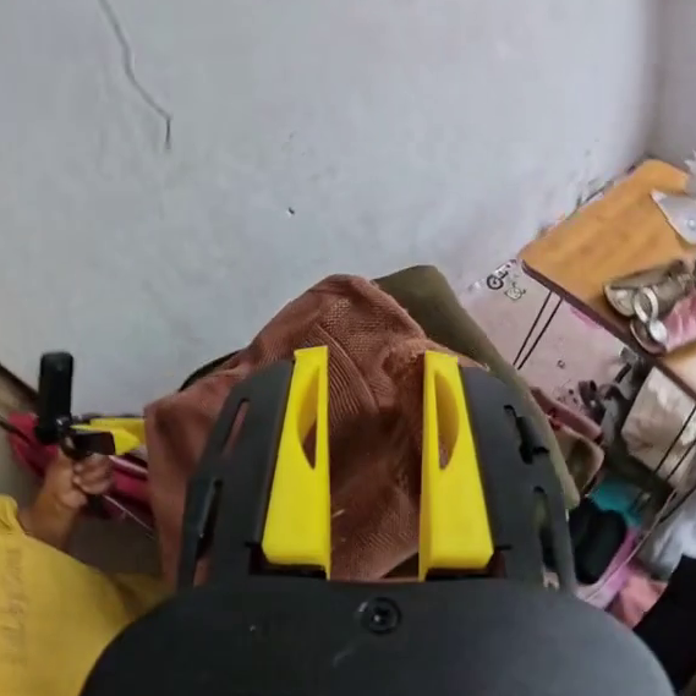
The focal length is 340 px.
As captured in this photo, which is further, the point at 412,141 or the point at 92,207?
the point at 412,141

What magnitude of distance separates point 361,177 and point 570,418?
602 mm

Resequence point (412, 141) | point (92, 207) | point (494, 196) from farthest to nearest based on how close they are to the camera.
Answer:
point (494, 196)
point (412, 141)
point (92, 207)

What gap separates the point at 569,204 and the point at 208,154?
50.26 inches

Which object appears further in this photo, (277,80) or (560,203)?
(560,203)

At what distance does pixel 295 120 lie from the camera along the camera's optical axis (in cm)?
46.0

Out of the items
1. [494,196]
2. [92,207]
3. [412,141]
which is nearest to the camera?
[92,207]

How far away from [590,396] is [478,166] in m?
0.630

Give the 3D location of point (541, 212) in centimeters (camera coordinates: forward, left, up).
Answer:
(100.6, -65.6, 46.6)

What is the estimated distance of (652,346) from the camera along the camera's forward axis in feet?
1.167

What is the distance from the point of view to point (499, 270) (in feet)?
3.518

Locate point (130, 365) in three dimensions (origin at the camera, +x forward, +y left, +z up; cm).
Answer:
(56.0, 40.0, -3.1)

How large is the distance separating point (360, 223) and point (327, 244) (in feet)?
0.265

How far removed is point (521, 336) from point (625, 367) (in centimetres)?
30.5

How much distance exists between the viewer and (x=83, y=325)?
46.6 cm

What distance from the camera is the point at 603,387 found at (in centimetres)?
70.2

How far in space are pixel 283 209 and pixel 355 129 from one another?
0.617ft

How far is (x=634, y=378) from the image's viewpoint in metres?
0.671

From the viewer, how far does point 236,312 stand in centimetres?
62.8

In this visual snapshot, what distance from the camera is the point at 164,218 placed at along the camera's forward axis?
0.448m

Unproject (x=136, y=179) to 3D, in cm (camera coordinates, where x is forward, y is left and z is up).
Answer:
(39.1, 29.5, 23.1)

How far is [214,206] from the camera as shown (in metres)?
0.482

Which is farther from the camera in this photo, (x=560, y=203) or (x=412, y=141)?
(x=560, y=203)
